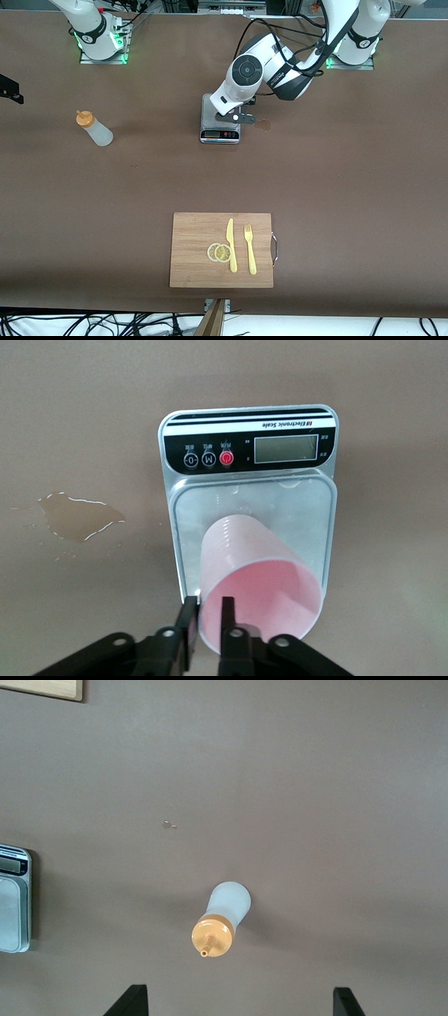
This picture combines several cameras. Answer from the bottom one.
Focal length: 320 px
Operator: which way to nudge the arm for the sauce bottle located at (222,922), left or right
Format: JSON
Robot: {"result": "left"}
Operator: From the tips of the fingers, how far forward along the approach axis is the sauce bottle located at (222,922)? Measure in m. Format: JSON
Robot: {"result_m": 0.240}
